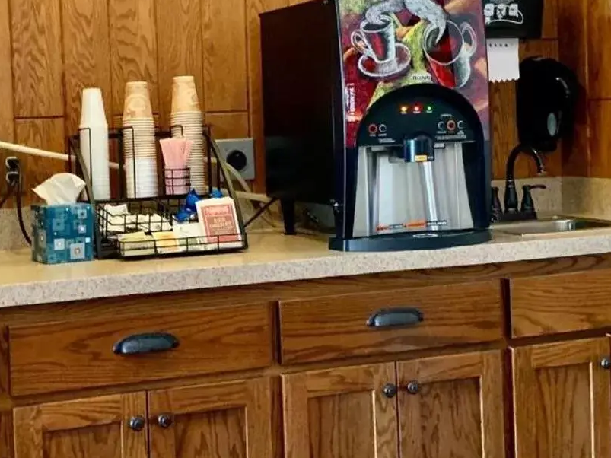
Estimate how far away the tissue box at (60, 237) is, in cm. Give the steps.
Edges: (33, 233), (95, 233)
Actual span ≈ 13.6 cm
Apparent span = 95 - 33 = 62 px
Focal length ≈ 1060 px
Depth = focal length × actual span / apparent span = 1060 × 13.6 / 62 = 232.5 cm
